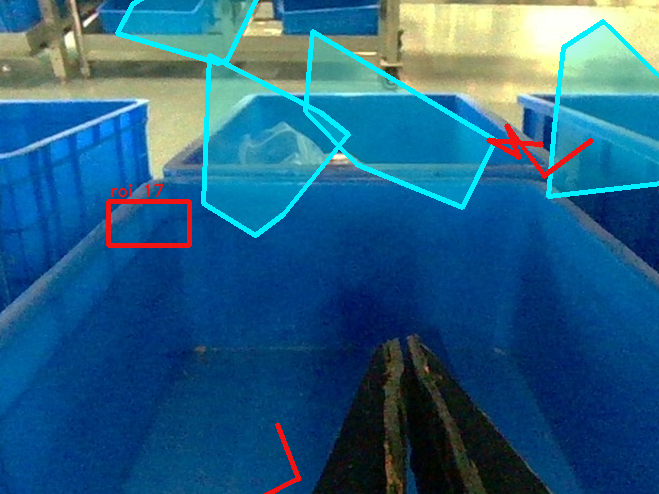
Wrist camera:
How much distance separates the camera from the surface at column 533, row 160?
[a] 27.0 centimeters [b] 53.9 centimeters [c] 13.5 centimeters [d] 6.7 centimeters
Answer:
b
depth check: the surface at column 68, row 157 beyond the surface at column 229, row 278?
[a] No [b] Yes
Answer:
b
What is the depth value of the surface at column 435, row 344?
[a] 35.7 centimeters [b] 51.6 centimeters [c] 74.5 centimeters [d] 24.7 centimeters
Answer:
b
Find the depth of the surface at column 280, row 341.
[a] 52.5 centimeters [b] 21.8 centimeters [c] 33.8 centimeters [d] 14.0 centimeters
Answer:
a
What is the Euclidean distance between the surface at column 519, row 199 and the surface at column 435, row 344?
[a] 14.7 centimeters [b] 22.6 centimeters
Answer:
a
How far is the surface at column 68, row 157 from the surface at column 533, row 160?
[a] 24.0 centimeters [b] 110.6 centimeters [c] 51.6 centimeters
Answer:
c
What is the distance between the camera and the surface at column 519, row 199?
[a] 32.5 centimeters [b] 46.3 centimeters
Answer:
b
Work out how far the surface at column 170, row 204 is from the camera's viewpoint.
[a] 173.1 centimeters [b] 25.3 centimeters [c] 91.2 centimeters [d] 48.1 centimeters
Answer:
d
